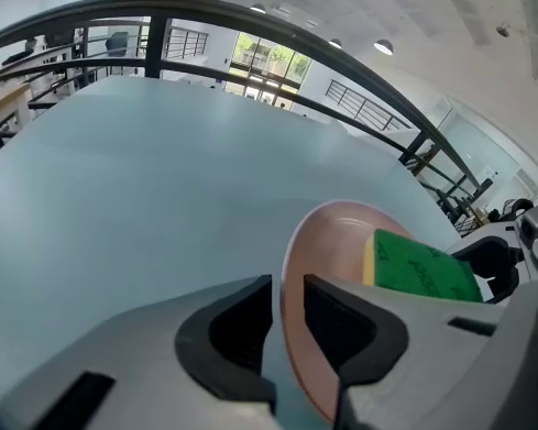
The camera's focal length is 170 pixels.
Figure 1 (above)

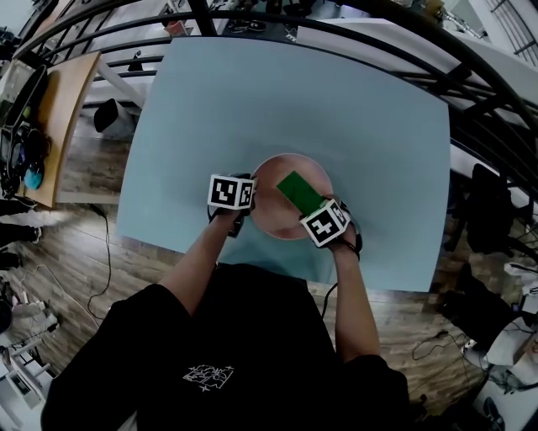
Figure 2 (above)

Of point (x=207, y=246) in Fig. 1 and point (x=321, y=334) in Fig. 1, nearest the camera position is point (x=321, y=334) in Fig. 1.
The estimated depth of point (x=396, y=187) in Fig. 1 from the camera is 420 millimetres.
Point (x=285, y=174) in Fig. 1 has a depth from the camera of 271 millimetres.
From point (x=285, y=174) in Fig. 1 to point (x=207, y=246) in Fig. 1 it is 171 millimetres.
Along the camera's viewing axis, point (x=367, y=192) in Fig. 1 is 336 millimetres out.
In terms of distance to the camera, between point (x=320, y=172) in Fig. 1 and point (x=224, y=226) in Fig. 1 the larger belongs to point (x=320, y=172) in Fig. 1.
